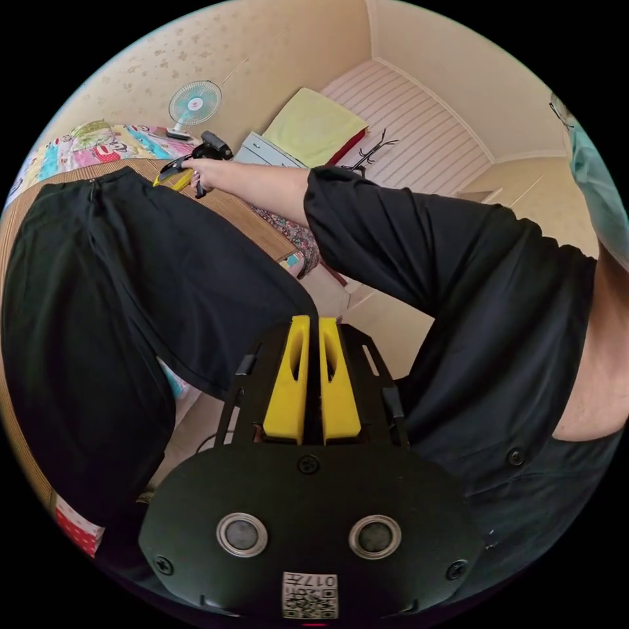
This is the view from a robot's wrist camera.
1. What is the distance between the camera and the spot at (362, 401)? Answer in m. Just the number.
0.071
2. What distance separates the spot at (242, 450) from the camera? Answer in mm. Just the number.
47
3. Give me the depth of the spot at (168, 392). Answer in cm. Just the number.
22.3
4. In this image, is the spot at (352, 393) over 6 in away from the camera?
No
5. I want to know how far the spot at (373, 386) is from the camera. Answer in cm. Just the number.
7.7
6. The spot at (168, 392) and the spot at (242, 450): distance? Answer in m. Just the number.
0.283
